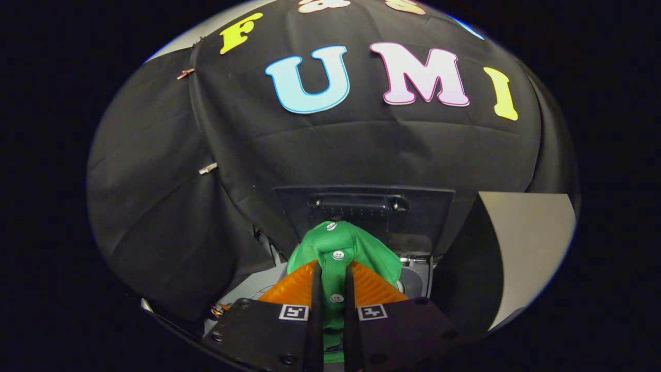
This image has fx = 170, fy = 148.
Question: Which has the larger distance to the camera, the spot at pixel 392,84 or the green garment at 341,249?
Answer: The spot at pixel 392,84

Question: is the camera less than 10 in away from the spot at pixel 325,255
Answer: Yes

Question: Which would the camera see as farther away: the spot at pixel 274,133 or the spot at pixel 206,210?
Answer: The spot at pixel 206,210

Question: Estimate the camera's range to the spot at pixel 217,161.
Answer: Roughly 30.4 in

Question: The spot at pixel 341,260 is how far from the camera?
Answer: Roughly 5.0 in

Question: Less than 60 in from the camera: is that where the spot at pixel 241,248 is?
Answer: Yes

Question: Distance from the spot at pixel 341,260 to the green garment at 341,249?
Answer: Roughly 0.5 in

